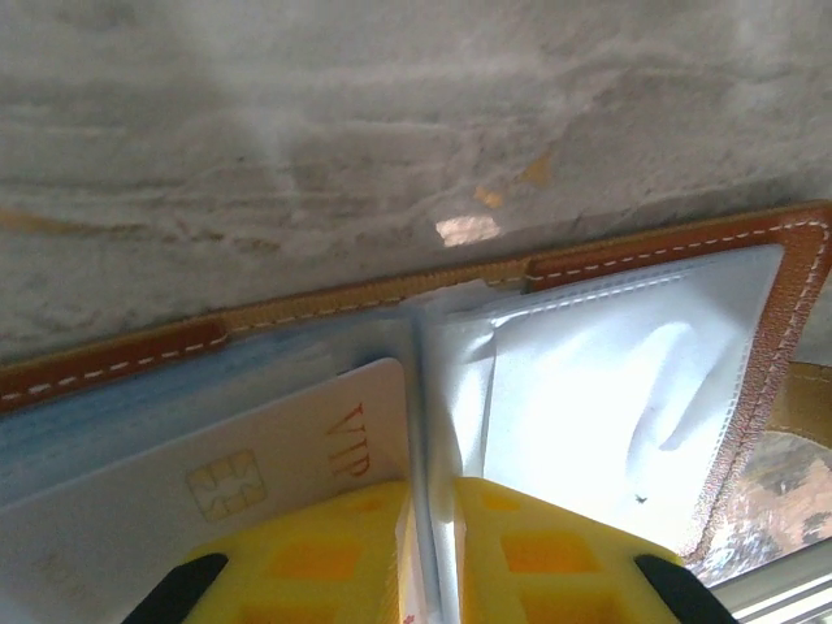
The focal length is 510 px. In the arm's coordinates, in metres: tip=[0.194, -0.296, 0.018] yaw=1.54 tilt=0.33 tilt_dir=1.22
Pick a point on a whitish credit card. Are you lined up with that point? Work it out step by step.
Whitish credit card: at (252, 456)
Where the gripper would land: (429, 504)
Offset right in the picture ≈ -0.027 m
Offset up in the picture ≈ 0.024 m
Picture right, in the arm's axes = (cos(yaw), sin(yaw)) = (cos(1.54), sin(1.54)) = (0.031, 1.000)
Picture up, in the arm's axes = (-sin(yaw), cos(yaw)) = (-1.000, 0.031)
Move = offset right × picture right + offset up × picture up = -0.027 × (0.031, 1.000) + 0.024 × (-1.000, 0.031) = (-0.025, -0.026) m
New position = tip + move = (0.194, -0.296) + (-0.025, -0.026) = (0.169, -0.322) m
Distance to move = √((-0.025)² + (-0.026)²) = 0.036 m
Lined up (within 0.02 m)? 0.036 ≥ 0.02, so no
